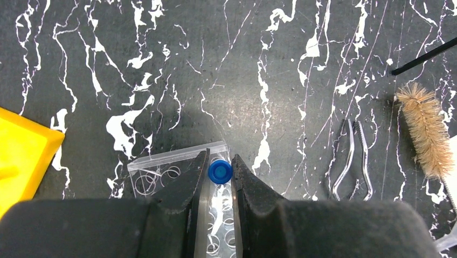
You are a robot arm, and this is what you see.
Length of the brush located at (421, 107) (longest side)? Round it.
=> I'd guess 9cm.
